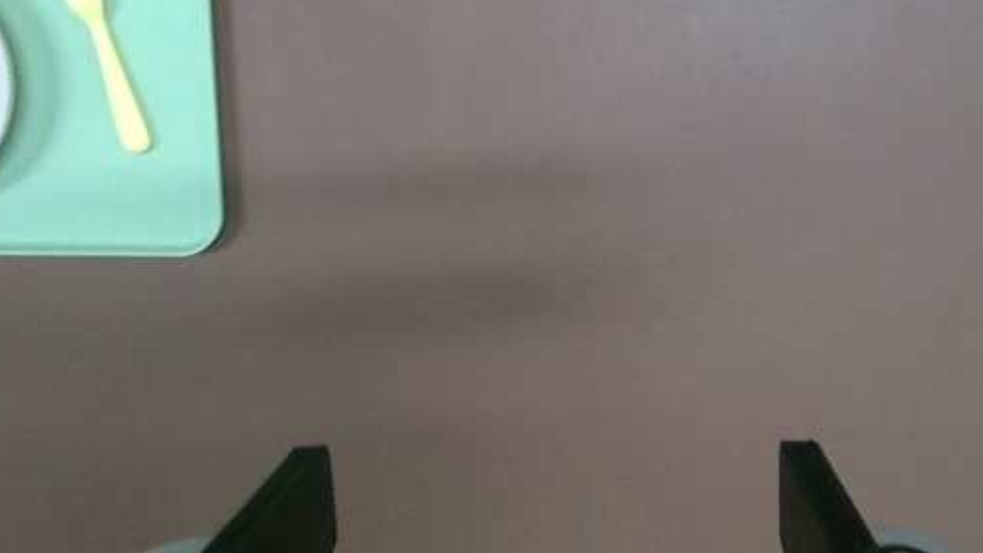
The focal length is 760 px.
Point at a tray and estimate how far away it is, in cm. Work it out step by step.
Position in the image: (59, 193)
Opposite edges: (16, 81), (214, 81)
Size in pixels = 214 - 16 = 198 px
Real size ≈ 15.6 cm
Distance = focal length · real size / size in pixels = 760 · 15.6 / 198 = 59.9 cm
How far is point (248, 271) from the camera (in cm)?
60.2
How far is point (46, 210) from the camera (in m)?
0.593
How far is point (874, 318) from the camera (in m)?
0.600
